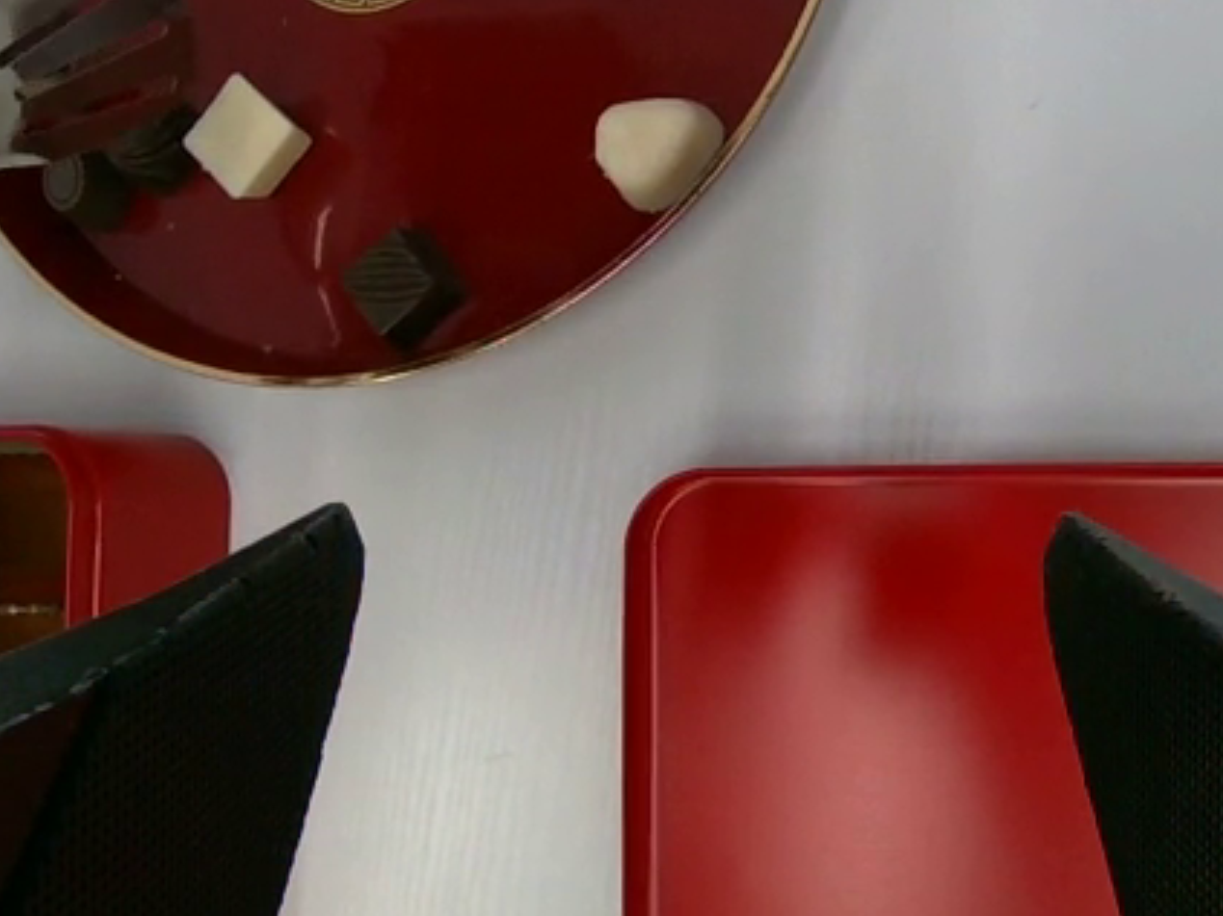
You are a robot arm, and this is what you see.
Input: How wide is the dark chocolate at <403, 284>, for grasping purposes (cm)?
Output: The dark chocolate at <403, 284> has a width of 2.6 centimetres.
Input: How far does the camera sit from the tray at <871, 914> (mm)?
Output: The estimated depth of the tray at <871, 914> from the camera is 285 millimetres.
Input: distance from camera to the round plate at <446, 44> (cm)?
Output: In this image, the depth of the round plate at <446, 44> is roughly 33.0 centimetres.
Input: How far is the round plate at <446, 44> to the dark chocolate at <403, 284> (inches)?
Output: From the round plate at <446, 44> to the dark chocolate at <403, 284> it is 2.9 inches.
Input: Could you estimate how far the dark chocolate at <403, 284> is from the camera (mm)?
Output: The estimated depth of the dark chocolate at <403, 284> from the camera is 312 millimetres.
